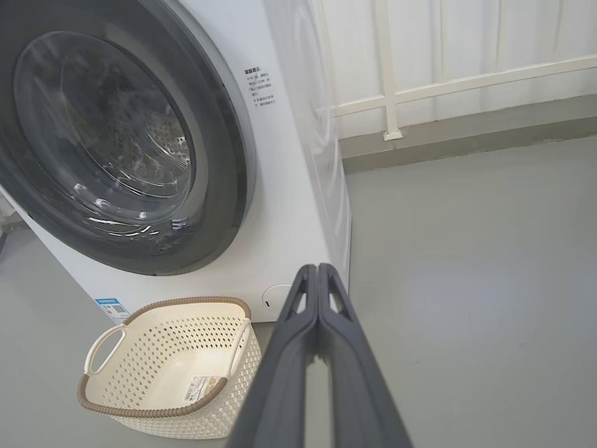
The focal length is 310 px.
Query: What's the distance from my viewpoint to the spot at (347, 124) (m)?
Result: 1.145 meters
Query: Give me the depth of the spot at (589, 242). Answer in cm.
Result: 59.5 centimeters
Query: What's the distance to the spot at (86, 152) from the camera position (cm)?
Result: 52.0 centimeters
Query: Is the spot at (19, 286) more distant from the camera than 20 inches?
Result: Yes
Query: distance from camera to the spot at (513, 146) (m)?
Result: 0.994 meters
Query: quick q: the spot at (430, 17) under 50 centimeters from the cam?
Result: No
